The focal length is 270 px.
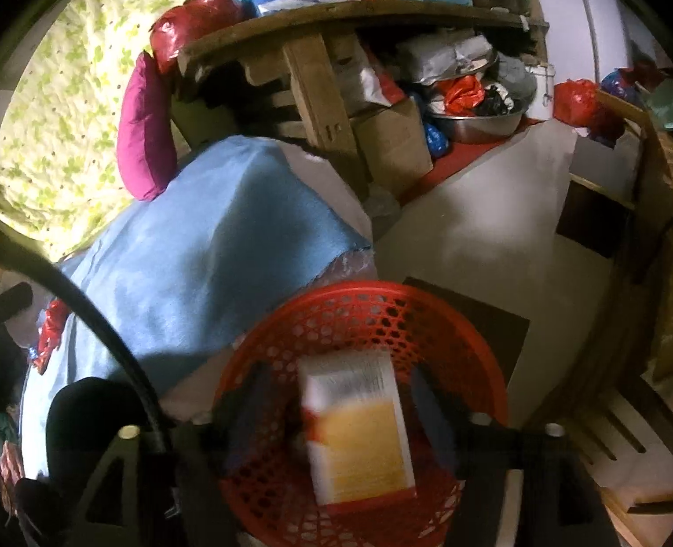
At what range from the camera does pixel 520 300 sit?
521 millimetres

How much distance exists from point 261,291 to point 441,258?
54.9 centimetres

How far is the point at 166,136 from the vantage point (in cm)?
49.8

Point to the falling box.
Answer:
[356,427]

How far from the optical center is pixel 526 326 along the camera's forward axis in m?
0.282

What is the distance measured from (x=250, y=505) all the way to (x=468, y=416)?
194 millimetres

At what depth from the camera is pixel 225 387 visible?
0.217 metres

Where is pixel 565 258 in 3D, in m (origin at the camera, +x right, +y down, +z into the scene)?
(0.612, -0.054, 0.529)

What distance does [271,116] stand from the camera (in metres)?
0.847

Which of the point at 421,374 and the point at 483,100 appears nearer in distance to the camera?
the point at 421,374

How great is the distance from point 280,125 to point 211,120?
1.661 ft

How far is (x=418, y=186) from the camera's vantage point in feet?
2.944

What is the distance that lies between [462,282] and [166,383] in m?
0.625

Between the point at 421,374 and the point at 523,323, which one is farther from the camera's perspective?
the point at 523,323

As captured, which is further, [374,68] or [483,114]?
[483,114]

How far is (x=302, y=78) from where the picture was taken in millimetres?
471

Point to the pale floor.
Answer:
(488, 246)

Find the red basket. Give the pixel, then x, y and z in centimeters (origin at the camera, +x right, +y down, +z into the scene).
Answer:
[360, 309], at (2.3, 3.4, 25.5)

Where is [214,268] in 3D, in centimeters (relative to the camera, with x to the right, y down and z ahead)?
(-11.8, -0.6, 24.5)

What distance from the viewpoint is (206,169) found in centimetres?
44.3
